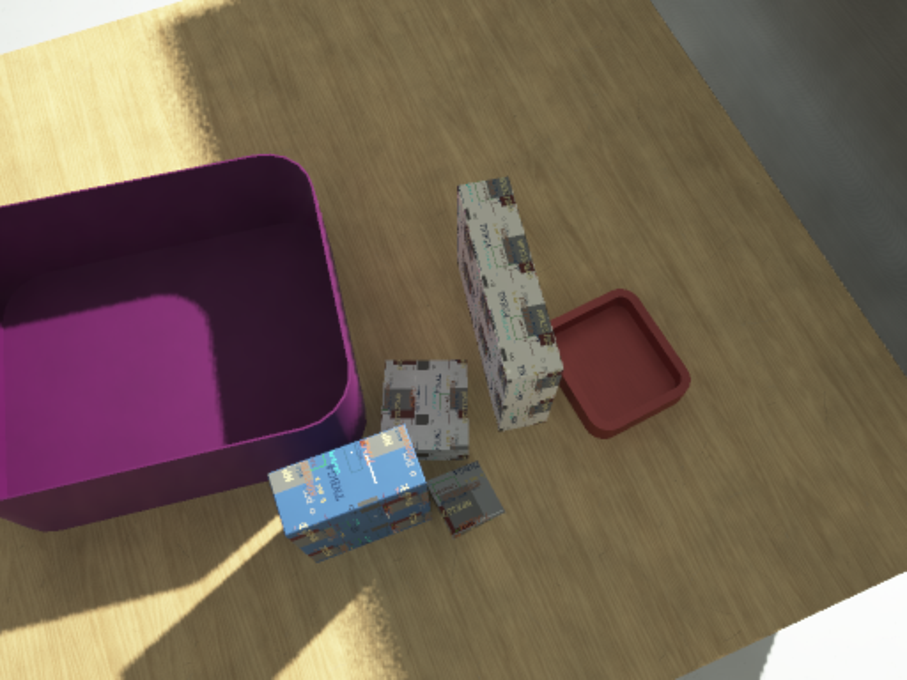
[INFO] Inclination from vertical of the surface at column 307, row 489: 90 deg
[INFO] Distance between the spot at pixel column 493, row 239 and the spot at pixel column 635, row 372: 20cm
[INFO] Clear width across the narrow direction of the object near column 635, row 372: 9cm
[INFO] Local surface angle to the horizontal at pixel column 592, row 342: 0 deg
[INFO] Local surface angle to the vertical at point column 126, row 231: 0 deg
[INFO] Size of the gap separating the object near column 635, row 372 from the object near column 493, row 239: 1cm
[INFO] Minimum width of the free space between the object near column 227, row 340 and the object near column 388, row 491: 3cm
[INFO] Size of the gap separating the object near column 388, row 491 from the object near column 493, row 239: 8cm
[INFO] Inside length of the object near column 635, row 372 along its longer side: 10cm
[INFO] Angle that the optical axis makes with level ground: 67 deg
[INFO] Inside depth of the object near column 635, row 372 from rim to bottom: 2cm
